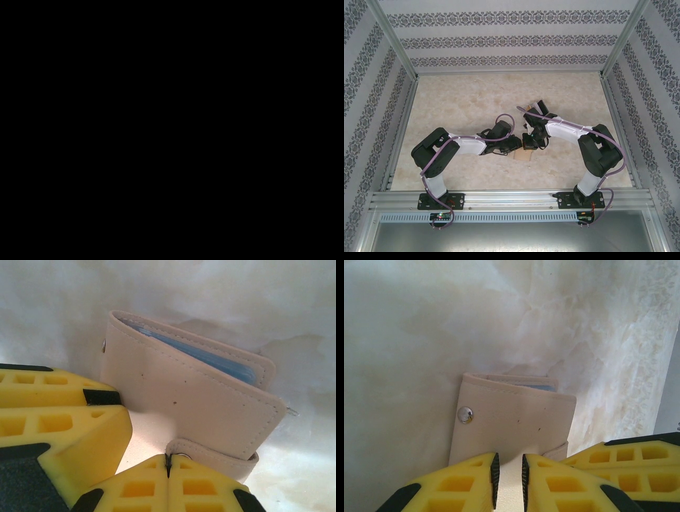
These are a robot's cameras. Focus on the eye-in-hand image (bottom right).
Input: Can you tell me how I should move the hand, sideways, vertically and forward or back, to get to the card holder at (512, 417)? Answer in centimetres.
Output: Roughly 0.1 cm right, 1.9 cm up and 0.9 cm forward.
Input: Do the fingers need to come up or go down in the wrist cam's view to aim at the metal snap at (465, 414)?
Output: Shift up, then it points at the metal snap at (465, 414).
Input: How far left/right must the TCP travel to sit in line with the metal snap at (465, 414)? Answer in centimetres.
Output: 1.8 cm left, roughly.
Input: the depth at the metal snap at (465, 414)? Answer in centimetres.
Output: Roughly 8.3 cm.
